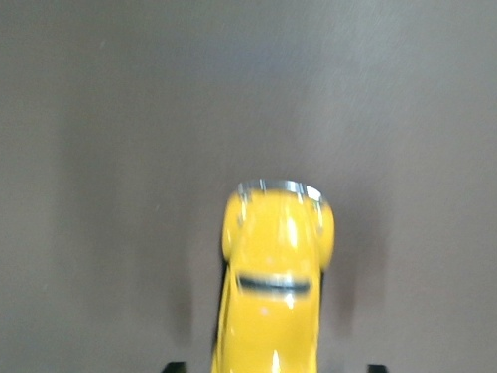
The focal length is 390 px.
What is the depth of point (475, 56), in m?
0.18
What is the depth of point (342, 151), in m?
0.17
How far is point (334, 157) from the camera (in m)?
0.17
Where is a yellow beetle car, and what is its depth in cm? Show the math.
Position in the image: (277, 238)
Edge pixels: (220, 305), (318, 313)
Size in pixels = sqrt((318 - 220)^2 + (313 - 305)^2) = 98 px
Real size ≈ 3.8 cm
Depth = focal length * real size / size in pixels = 390 * 3.8 / 98 = 15.1 cm
